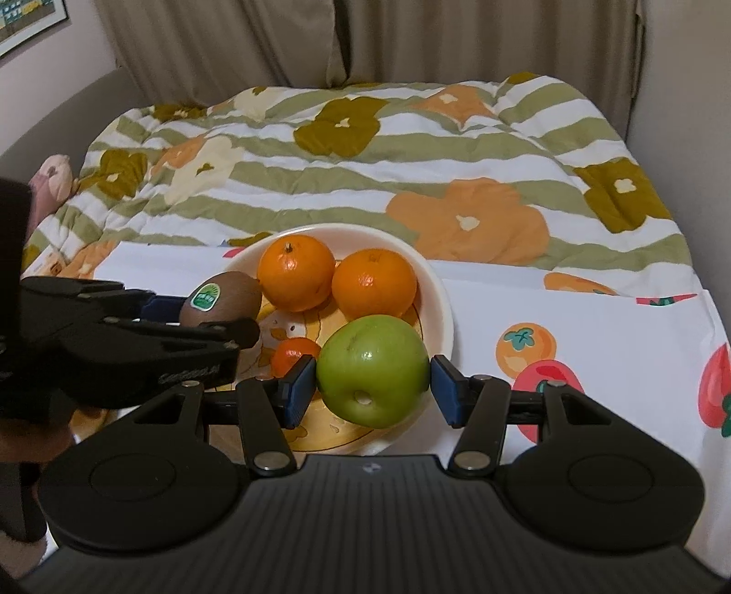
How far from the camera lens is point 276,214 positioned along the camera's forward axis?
680 millimetres

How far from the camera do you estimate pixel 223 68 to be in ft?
3.672

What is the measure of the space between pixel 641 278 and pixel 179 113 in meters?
1.631

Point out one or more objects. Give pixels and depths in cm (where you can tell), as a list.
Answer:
- kiwi [221,297]: 19.8 cm
- pink soft toy [52,176]
- striped floral quilt [365,173]: 69.5 cm
- white cloth [616,338]: 21.2 cm
- green apple [373,369]: 11.9 cm

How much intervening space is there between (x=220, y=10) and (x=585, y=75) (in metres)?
1.349

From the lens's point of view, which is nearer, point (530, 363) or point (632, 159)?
point (530, 363)

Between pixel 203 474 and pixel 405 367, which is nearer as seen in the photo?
pixel 203 474

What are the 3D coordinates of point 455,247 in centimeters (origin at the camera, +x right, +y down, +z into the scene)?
(13.6, -5.2, 52.5)

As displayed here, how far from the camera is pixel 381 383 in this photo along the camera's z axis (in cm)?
11.9

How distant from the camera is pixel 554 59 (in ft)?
2.826

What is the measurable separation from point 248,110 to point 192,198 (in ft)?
1.712

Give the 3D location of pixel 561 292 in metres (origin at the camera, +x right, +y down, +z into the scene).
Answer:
(0.159, 0.010, 0.250)

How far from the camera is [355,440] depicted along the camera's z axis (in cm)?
19.1

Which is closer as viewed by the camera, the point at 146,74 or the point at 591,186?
the point at 591,186

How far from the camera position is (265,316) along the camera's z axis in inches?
10.47

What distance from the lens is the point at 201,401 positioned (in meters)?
0.079

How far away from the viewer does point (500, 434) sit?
0.065 metres

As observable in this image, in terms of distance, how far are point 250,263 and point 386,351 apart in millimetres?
193
